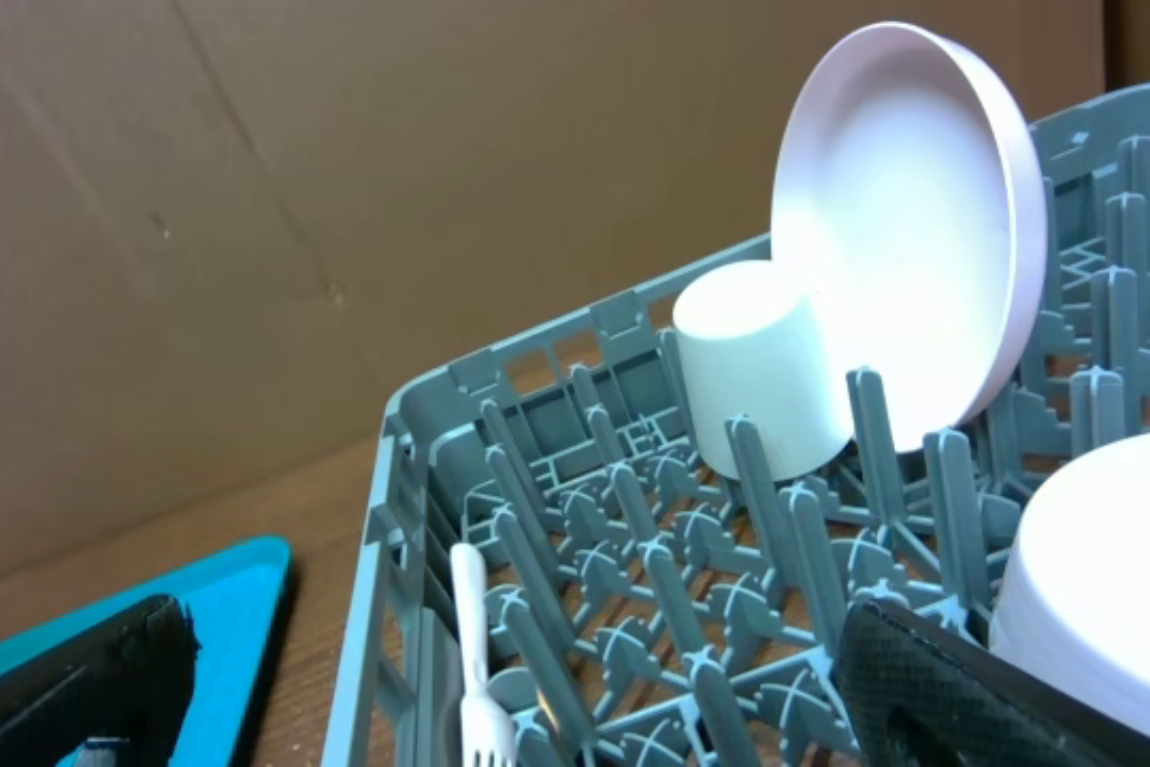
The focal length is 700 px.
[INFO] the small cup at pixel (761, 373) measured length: 10.0 centimetres
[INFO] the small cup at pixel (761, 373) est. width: 6.1 centimetres
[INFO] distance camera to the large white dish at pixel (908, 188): 30.2 centimetres
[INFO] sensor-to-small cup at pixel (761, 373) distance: 29.5 centimetres
